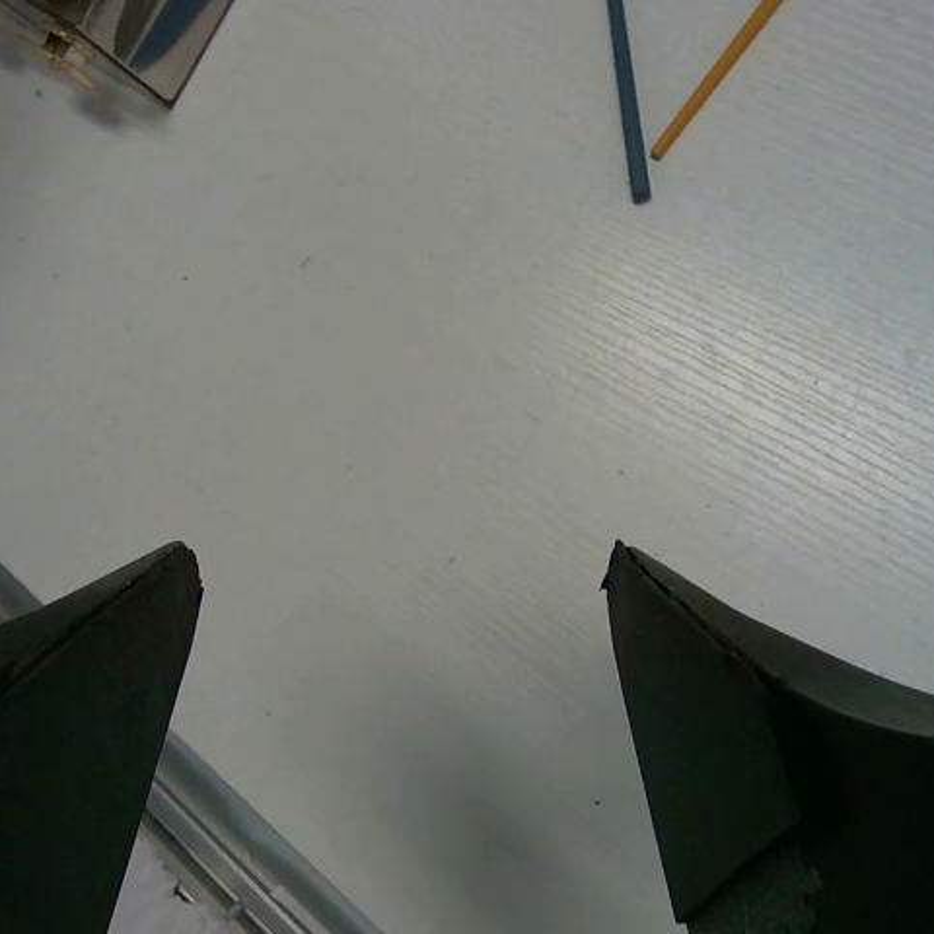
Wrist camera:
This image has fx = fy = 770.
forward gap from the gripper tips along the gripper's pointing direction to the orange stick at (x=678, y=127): 19.7 centimeters
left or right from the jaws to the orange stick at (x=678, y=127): Right
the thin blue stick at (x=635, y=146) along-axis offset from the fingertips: 19.5 centimeters
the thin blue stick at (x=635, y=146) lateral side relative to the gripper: Right
